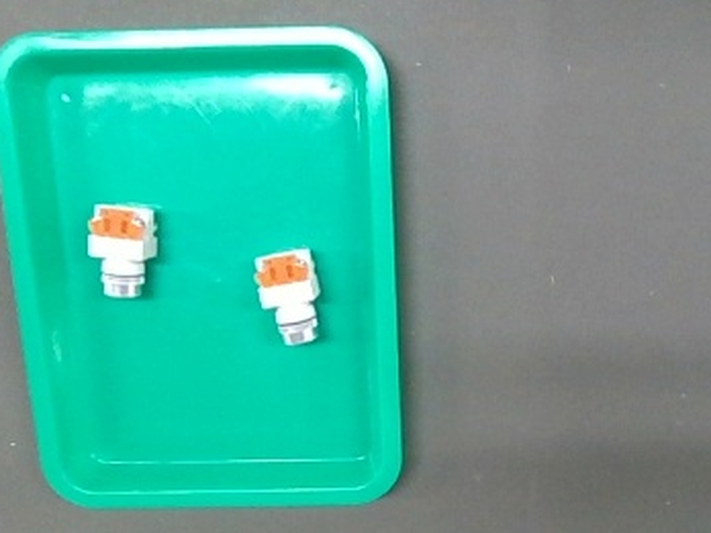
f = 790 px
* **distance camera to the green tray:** 59.2 centimetres.
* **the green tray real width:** 26.5 centimetres.
